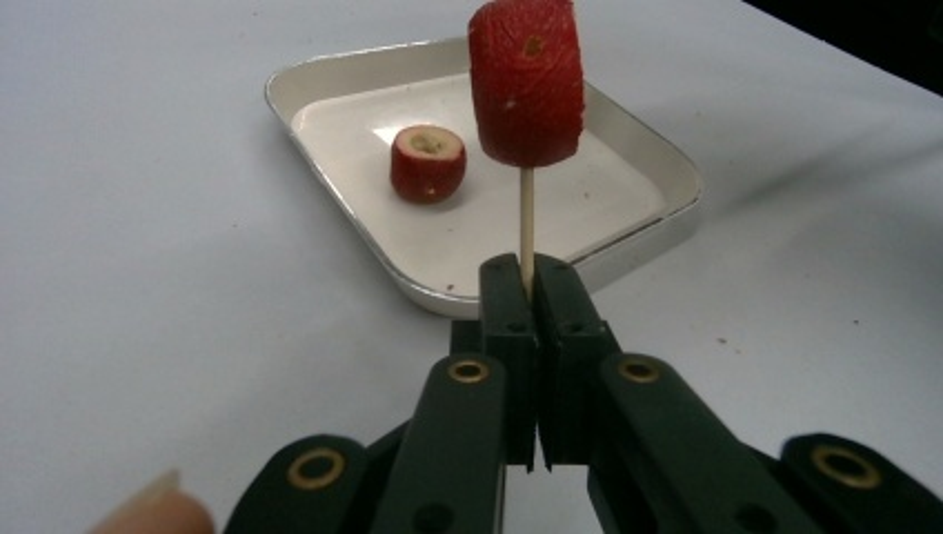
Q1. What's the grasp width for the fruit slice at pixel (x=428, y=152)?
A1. 0.028 metres

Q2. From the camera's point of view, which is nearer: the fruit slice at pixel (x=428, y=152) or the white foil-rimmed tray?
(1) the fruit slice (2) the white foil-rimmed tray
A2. 1

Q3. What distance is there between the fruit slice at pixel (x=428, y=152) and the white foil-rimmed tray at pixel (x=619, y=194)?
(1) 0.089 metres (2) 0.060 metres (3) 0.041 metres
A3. 1

